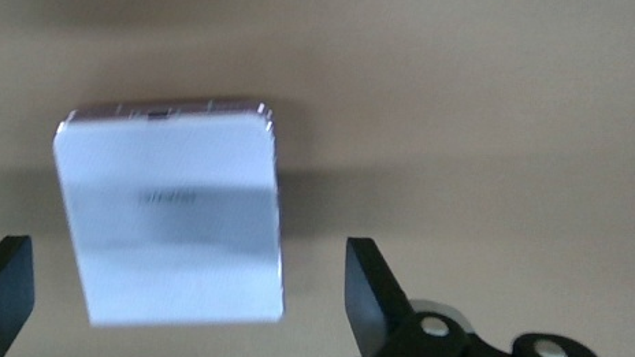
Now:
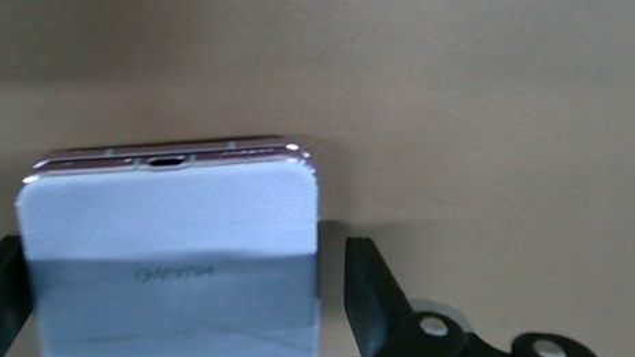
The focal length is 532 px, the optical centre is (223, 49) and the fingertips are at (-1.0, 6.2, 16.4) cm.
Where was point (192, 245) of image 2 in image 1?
[179, 177]
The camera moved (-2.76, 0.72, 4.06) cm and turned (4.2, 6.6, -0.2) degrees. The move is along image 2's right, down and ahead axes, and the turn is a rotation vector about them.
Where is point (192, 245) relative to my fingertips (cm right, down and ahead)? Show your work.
Same point in image 1: (179, 177)
Lens distortion: small
With the camera's turn undone = (179, 177) rotated by (-4.2, -6.6, 0.2) degrees = (114, 221)
Shift in x = 114 - 192 = -78 px
Pixels from centre = 114 - 223 = -109 px
Depth = (focal length * move right - pixels from centre * move ahead) / shift = (532 * (-2.76) - (-109) * 4.06) / (-78) = (-1468.32 - (-442.54)) / (-78) = -1025.78 / (-78) = 13.2 cm
Right of the camera = (x - centre x) * depth / focal length = (192 - 223) * 13.2 / 532 = -0.8 cm
Down from the camera = (y - centre y) * depth / focal length = (245 - 49) * 13.2 / 532 = 4.9 cm
From the fingertips = (right, down, depth) - fingertips = (-0.8, 4.9, 13.2) - (-1.0, 6.2, 16.4) = (0.2, -1.3, -3.2) cm
Between the fingers? maybe
